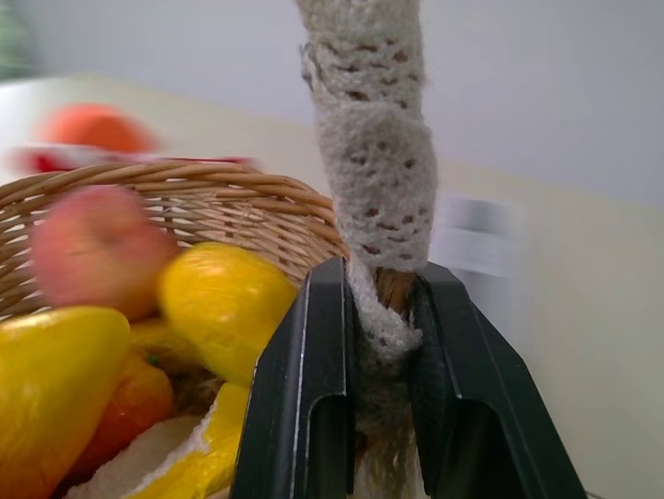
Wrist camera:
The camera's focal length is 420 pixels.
distance from camera to pixel (91, 250)?
Answer: 18.7 centimeters
what depth is pixel (239, 239) at
Answer: 22.5 centimeters
From this vantage point, how far off is pixel (338, 311)?
Answer: 6.6 centimeters
50 centimeters: is pixel (255, 205) farther than that from the camera? Reply YES or NO.
Answer: NO
Can you tell me whether pixel (204, 176) or pixel (47, 429) is closer to the camera?
Answer: pixel (47, 429)
Can you measure pixel (47, 429) to pixel (91, 250)?
Answer: 8.1 centimeters
Let me know the depth of pixel (335, 46).
Answer: 6.1 centimeters
How far is it from pixel (338, 311) over to pixel (255, 205)?
Answer: 16.0 centimeters
